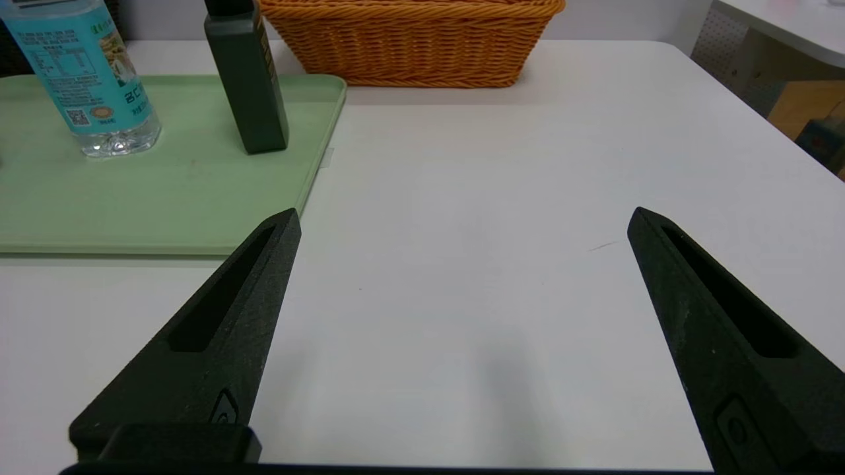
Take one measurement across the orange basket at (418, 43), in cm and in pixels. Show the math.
True size ≈ 24.0 cm
Edges: (286, 43), (535, 43)
Apparent size = 535 - 286 = 249 px
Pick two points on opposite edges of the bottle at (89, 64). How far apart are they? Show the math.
True size ≈ 6.2 cm
Edges: (47, 91), (123, 44)
Apparent size = sqrt((123 - 47)^2 + (91 - 44)^2) = 89 px
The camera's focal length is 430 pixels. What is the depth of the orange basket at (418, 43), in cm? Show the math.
Distance = focal length * true size / apparent size = 430 * 24.0 / 249 = 41.4 cm
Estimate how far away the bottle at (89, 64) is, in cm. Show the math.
Distance = focal length * true size / apparent size = 430 * 6.2 / 89 = 30.0 cm
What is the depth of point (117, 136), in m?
0.338
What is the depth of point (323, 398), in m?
0.193
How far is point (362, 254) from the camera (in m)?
0.262
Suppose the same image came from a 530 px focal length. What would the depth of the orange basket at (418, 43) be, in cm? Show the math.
Distance = focal length * true size / apparent size = 530 * 24.0 / 249 = 51.1 cm
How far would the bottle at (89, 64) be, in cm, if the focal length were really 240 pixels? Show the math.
Distance = focal length * true size / apparent size = 240 * 6.2 / 89 = 16.7 cm
